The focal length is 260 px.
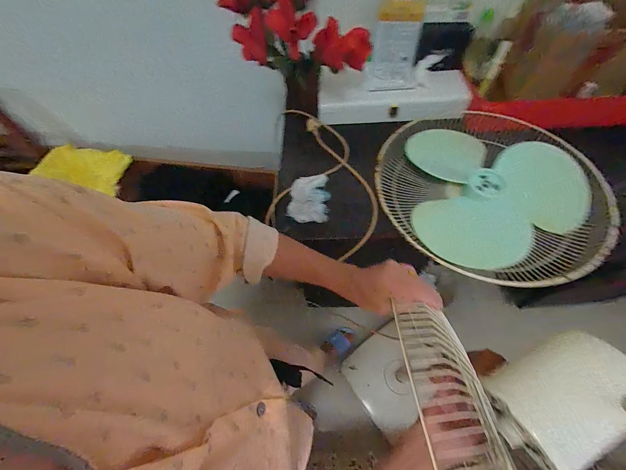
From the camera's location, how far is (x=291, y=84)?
699mm

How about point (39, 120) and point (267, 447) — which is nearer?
point (267, 447)

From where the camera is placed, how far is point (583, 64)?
2.288 ft

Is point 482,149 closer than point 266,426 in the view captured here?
No

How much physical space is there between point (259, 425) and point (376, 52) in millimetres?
897

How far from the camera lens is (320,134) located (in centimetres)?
71.9

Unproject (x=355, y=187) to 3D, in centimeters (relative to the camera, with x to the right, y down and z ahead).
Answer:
(9.8, -10.8, 60.7)

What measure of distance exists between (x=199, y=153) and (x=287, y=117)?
53.6 cm

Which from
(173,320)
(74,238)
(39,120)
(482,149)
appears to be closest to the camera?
(74,238)

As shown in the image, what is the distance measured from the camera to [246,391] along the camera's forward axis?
28.4cm

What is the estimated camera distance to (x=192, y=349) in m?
0.238

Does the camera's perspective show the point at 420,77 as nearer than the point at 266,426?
No

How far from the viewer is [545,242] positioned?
514mm

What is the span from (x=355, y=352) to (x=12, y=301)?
113.6 centimetres

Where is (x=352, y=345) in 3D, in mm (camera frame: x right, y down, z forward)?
(168, 475, 1135)

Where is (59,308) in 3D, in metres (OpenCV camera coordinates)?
(-0.152, 0.044, 0.159)

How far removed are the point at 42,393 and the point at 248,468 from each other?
0.180 metres

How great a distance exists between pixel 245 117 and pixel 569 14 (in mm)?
949

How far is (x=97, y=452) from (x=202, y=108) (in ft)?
3.200

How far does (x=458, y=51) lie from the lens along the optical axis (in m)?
0.708

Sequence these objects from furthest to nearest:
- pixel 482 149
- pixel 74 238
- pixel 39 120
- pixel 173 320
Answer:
pixel 39 120, pixel 482 149, pixel 173 320, pixel 74 238

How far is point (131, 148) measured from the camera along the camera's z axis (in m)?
1.100

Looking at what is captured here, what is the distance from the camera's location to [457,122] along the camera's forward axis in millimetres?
689
